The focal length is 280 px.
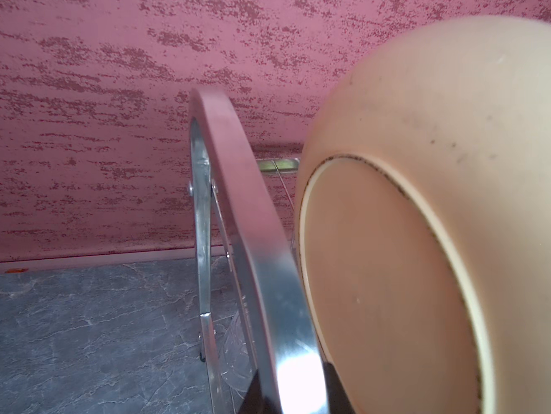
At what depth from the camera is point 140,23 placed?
0.295 m

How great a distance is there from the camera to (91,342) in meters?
0.417

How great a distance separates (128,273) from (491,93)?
54.1 cm

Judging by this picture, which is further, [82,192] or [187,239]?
[187,239]

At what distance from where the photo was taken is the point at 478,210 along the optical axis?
0.206 feet

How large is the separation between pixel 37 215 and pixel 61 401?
242 millimetres

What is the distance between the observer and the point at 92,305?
17.74 inches

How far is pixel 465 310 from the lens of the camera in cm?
6.7

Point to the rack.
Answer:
[244, 213]

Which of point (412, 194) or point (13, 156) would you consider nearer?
point (412, 194)

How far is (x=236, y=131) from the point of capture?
0.322ft

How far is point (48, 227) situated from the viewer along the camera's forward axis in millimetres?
459

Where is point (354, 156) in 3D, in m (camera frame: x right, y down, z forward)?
(0.028, -0.016, 0.097)

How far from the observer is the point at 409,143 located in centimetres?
7.7

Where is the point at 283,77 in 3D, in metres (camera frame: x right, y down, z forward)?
(0.012, -0.151, 0.362)

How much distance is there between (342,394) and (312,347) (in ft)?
0.079

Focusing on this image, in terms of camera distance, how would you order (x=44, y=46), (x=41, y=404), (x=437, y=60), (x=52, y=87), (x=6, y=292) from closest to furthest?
(x=437, y=60) → (x=44, y=46) → (x=52, y=87) → (x=41, y=404) → (x=6, y=292)
